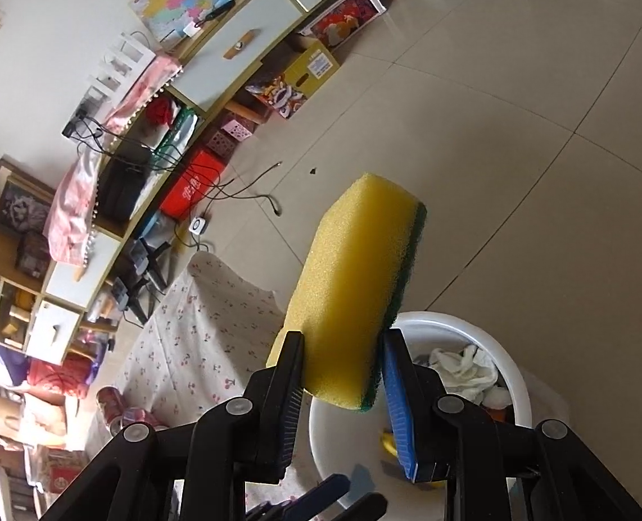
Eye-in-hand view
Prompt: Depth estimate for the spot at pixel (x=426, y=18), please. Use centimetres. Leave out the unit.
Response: 89.9

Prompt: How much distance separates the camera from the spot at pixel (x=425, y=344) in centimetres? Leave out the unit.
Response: 31.7

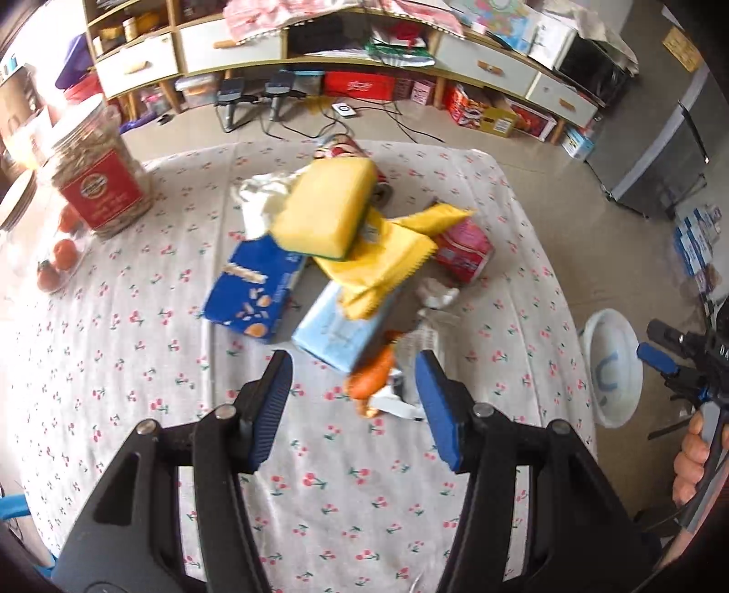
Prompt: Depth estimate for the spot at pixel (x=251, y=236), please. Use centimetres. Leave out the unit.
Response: 20.8

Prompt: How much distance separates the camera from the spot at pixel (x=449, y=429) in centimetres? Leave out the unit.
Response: 7.2

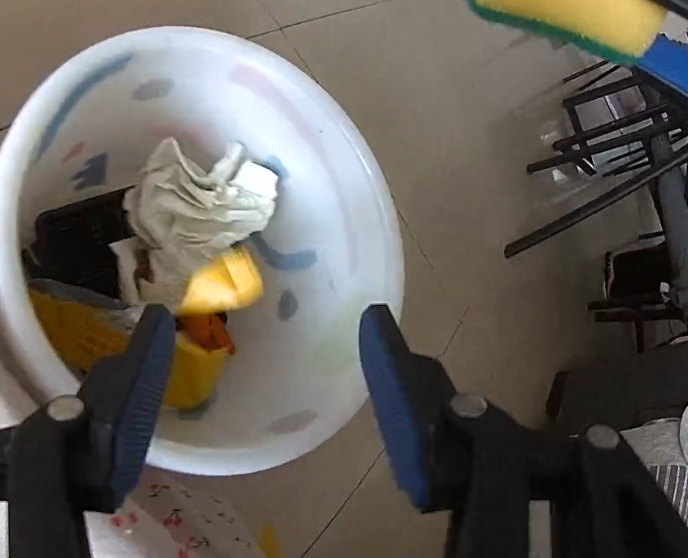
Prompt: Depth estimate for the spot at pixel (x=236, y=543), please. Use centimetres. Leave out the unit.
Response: 25.5

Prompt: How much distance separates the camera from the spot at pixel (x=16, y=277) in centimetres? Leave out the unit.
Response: 11.9

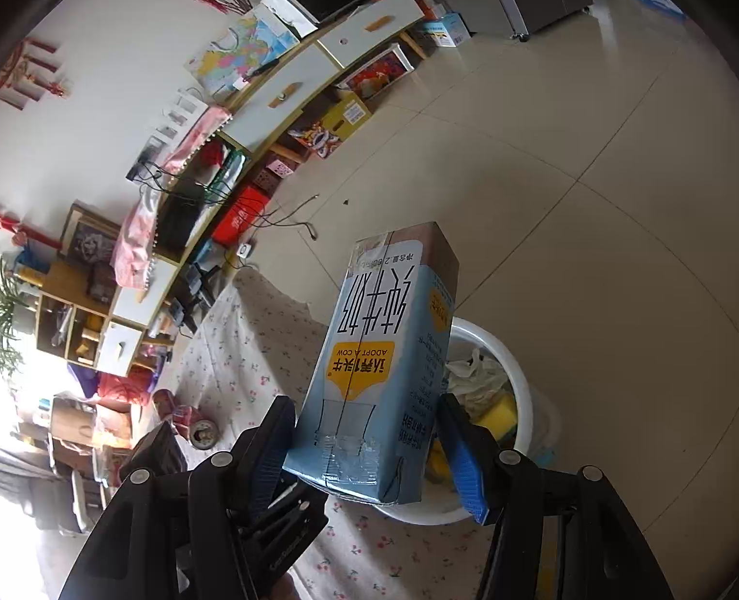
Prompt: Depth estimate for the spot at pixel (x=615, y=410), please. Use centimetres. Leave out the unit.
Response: 34.2

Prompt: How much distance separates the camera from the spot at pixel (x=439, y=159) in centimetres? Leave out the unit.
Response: 73.9

